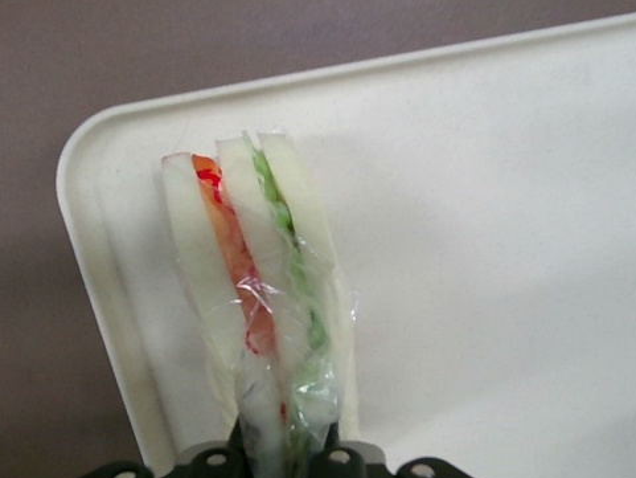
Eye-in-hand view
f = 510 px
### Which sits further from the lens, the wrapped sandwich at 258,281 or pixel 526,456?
pixel 526,456

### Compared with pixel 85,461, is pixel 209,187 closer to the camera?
Yes

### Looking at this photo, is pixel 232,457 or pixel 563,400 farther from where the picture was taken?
pixel 563,400

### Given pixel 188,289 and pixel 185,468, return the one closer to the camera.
pixel 185,468

